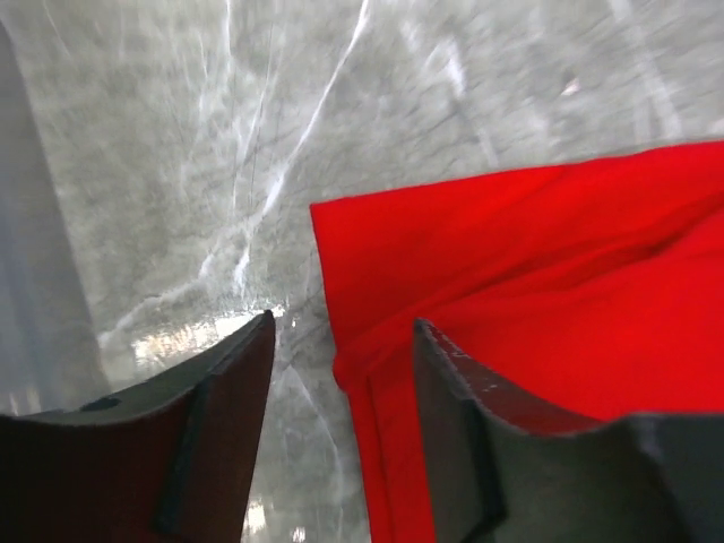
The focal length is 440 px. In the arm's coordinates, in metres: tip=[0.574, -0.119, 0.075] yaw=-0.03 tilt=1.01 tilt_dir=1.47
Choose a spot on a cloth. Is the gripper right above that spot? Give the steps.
Cloth: pixel (574, 276)
Going straight down, the gripper lands at: (335, 328)
Gap right in the picture ≈ 0.112 m
Gap up in the picture ≈ 0.025 m
Picture right, in the arm's axes = (cos(yaw), sin(yaw)) = (cos(-0.03), sin(-0.03)) = (1.000, -0.030)
Picture up, in the arm's axes = (-sin(yaw), cos(yaw)) = (0.030, 1.000)
Move = gap right × picture right + gap up × picture up = 0.112 × (1.000, -0.030) + 0.025 × (0.030, 1.000) = (0.113, 0.022) m
Target = tip + move = (0.574, -0.119) + (0.113, 0.022) = (0.687, -0.097) m
Length of the move = √(0.113² + 0.022²) = 0.115 m
Lined up (within 0.02 m)? 0.115 ≥ 0.02, so no
